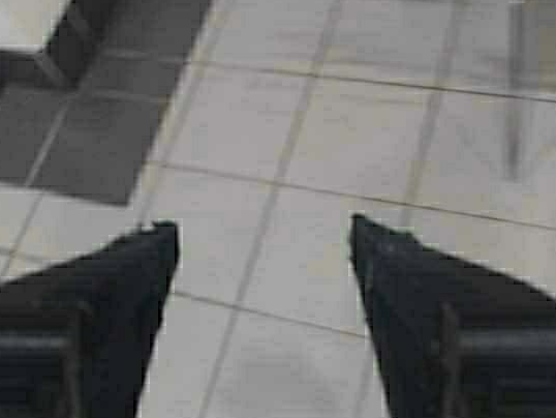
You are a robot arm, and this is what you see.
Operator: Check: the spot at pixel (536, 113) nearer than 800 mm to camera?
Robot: no
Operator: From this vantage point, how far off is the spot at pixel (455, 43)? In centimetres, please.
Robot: 141.8 cm
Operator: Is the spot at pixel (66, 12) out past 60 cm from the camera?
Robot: yes
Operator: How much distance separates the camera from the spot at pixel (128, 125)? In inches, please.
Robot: 58.5 in
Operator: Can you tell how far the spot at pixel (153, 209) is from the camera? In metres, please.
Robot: 1.415 m
